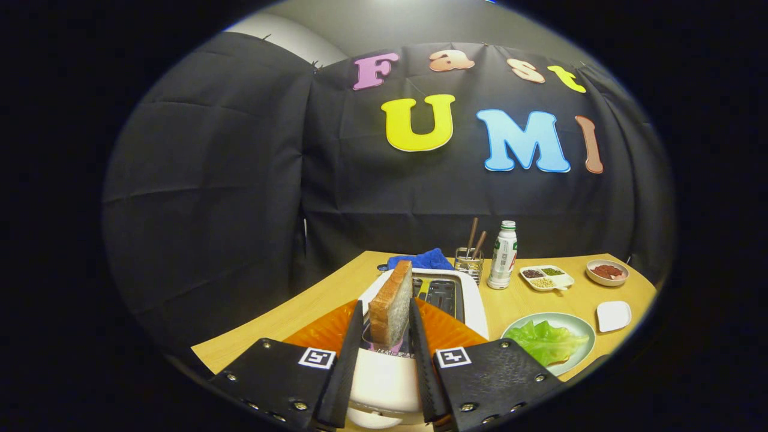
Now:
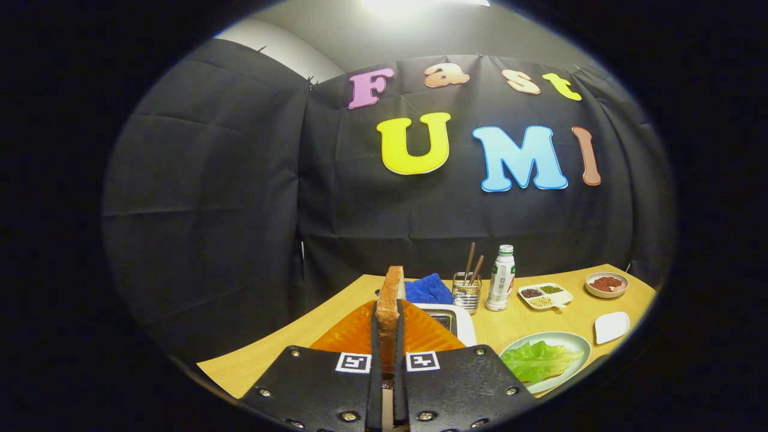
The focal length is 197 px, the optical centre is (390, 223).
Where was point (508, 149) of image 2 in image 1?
[511, 131]
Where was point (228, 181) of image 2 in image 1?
[232, 159]
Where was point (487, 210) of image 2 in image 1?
[489, 188]
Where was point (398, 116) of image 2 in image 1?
[402, 96]
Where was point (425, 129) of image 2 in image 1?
[429, 109]
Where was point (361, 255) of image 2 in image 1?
[363, 230]
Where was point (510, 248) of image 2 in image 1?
[512, 224]
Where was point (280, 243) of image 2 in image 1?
[283, 221]
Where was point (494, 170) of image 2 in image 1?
[497, 150]
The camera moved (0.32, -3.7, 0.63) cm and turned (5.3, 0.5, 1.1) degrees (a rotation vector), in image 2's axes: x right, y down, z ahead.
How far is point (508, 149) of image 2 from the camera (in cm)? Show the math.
Match in image 1: (511, 131)
Lens distortion: too large to triangulate
Depth ≈ 60.4 cm
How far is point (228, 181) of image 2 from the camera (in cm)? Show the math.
Match in image 1: (232, 159)
Lens distortion: too large to triangulate
Depth ≈ 58.2 cm
